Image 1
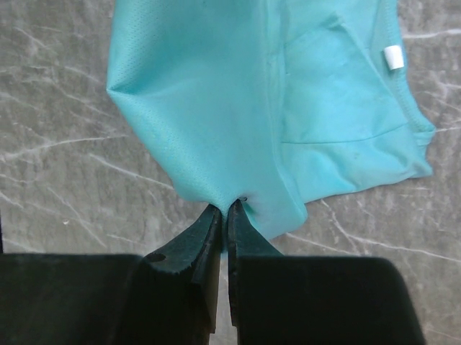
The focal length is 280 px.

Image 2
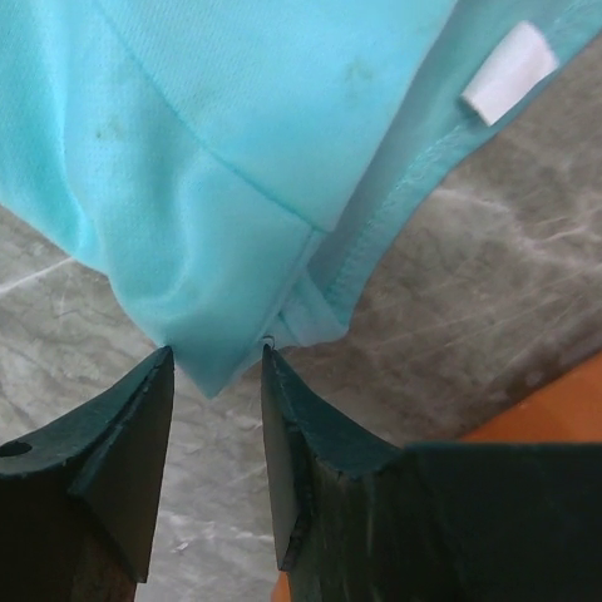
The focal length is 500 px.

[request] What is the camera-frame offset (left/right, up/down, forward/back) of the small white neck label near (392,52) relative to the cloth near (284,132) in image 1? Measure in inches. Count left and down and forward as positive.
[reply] (-4.6, -3.4, -0.3)
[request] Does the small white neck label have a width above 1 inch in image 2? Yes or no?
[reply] no
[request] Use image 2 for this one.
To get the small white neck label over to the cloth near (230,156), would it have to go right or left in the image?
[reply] left
